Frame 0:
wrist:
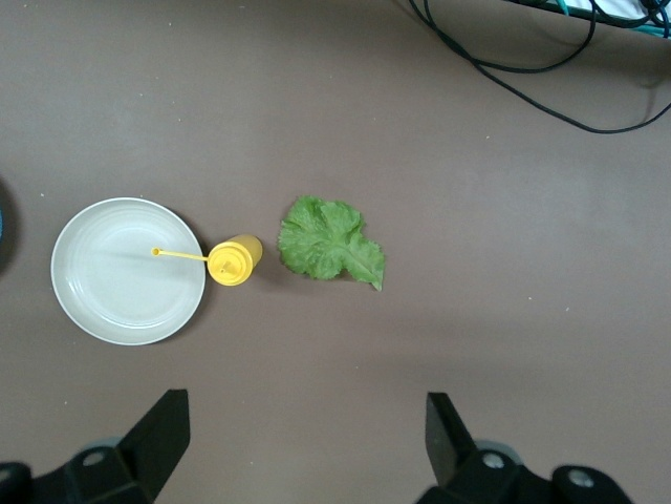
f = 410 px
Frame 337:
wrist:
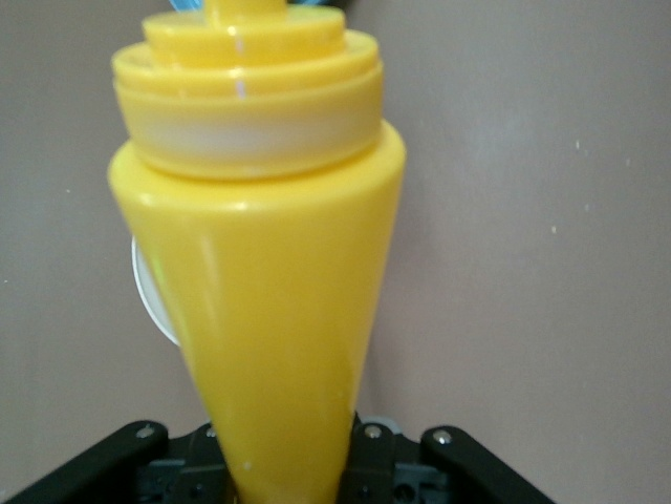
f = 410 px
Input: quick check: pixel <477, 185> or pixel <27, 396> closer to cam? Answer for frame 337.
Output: pixel <477, 185>
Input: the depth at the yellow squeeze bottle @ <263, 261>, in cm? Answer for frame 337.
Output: 7.0 cm
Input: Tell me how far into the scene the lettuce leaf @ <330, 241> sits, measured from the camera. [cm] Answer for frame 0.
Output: 56.5 cm
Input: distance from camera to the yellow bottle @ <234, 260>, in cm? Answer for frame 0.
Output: 42.0 cm
